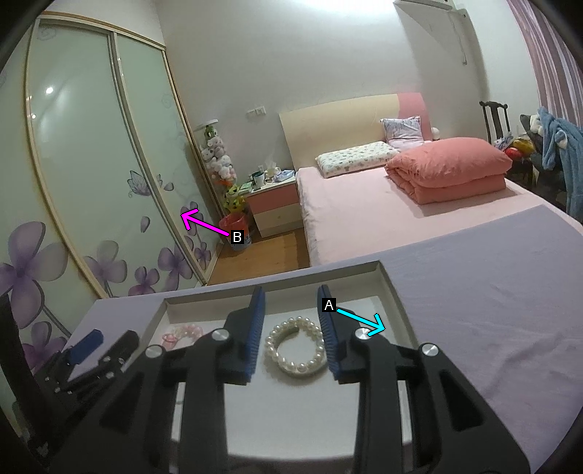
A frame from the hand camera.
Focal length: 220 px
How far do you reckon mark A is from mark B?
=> 67.2 inches.
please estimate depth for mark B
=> 63.4 inches.
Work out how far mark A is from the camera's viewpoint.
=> 8.3 inches.
